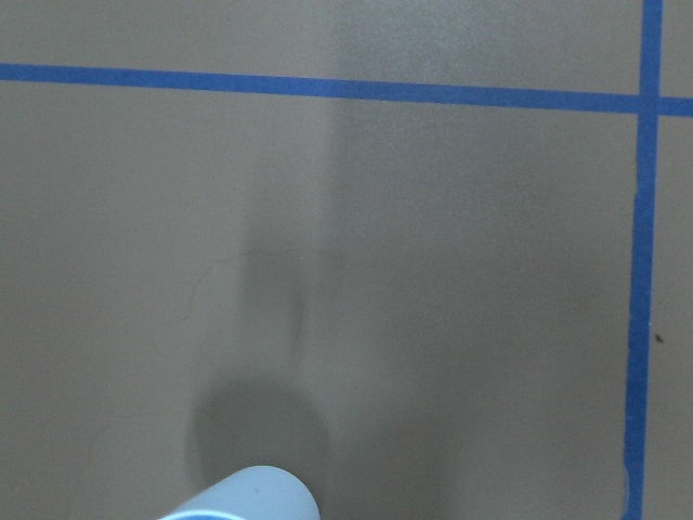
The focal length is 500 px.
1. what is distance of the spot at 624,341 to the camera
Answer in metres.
0.250 m
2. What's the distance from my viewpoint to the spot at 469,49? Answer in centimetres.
26.9 cm
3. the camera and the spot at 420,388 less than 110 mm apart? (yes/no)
no
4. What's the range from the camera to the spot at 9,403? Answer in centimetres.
27.5 cm
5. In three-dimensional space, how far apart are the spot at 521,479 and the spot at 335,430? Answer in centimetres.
9.6 cm
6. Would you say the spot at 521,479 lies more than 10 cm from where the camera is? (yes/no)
yes
